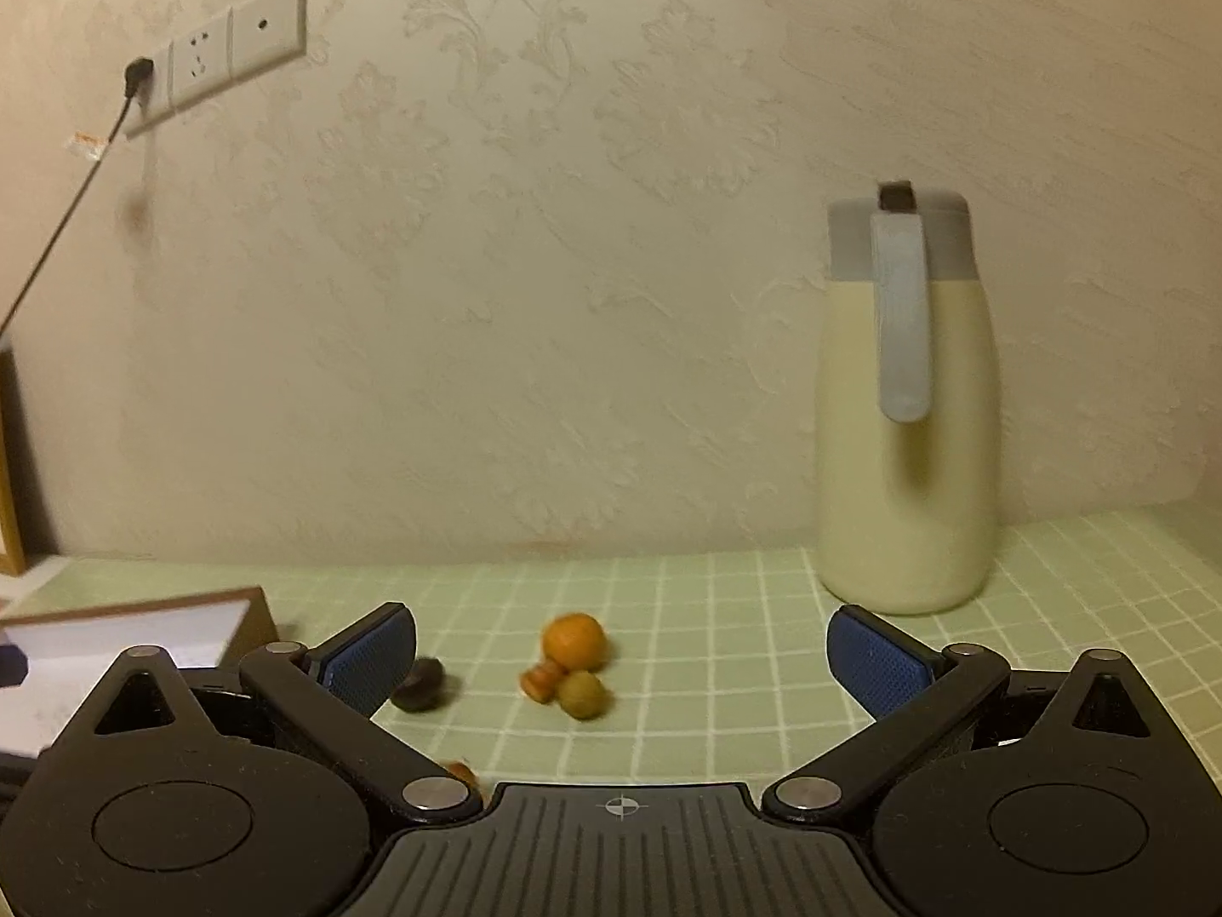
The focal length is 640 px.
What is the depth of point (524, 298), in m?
0.488
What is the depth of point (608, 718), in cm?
32.9
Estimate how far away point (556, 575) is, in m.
0.495
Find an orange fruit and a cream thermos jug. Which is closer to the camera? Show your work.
Orange fruit: pixel (573, 639), depth ≈ 36.0 cm
Cream thermos jug: pixel (909, 396), depth ≈ 29.5 cm
Depths: 29.5 < 36.0
Answer: cream thermos jug
